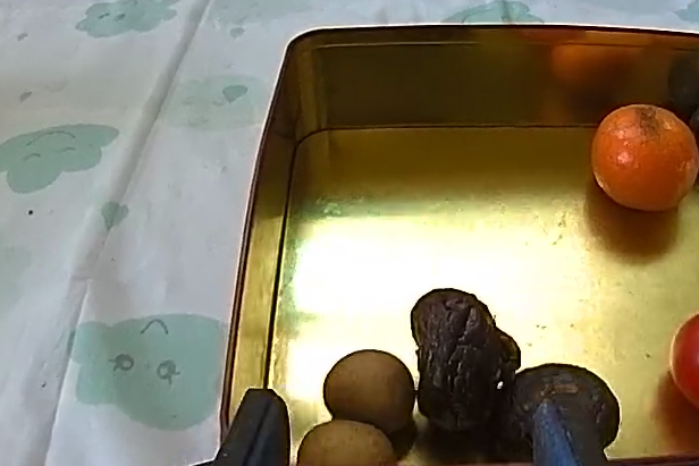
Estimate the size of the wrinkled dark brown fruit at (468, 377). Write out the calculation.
Real span ≈ 3.7 cm
Edge pixels: (461, 291), (473, 428)
Span in pixels = √((473 − 461)² + (428 − 291)²) = 138 px
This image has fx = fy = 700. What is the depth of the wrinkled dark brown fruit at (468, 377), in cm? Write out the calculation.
Depth = focal length × real span / span in pixels = 700 × 3.7 / 138 = 18.8 cm
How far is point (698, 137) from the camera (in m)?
0.275
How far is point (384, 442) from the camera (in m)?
0.173
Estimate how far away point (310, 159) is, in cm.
27.8
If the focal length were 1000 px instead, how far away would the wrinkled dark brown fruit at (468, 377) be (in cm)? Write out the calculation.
Depth = focal length × real span / span in pixels = 1000 × 3.7 / 138 = 26.8 cm
